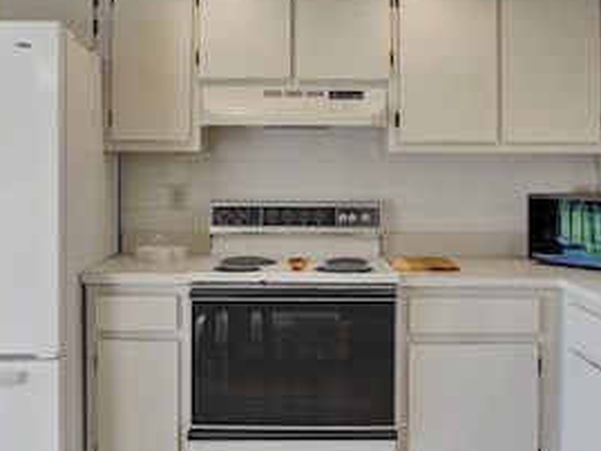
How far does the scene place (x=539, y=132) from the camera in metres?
3.01

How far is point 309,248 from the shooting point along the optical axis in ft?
10.6

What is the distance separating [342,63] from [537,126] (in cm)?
86

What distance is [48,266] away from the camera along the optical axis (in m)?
2.47

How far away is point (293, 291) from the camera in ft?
8.76

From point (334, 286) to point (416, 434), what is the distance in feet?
2.14

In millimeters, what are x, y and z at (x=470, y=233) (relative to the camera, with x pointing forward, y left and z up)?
(3317, -779, -33)

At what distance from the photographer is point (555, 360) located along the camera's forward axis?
2.75 meters

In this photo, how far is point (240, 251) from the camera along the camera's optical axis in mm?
3214

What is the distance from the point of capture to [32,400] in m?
2.50

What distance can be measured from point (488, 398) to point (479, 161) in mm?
1095

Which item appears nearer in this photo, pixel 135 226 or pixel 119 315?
pixel 119 315

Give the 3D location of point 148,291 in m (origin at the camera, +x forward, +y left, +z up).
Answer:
(2.73, 0.57, -0.25)

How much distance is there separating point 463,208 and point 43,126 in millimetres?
1864

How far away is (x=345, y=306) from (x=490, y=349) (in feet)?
1.90

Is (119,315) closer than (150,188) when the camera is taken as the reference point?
Yes

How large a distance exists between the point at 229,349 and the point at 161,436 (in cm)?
43

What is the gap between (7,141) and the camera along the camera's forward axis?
2.42 metres

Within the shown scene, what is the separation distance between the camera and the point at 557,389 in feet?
9.02

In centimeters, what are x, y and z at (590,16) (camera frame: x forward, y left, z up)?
(297, -121, 87)

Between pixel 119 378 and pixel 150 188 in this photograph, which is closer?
pixel 119 378
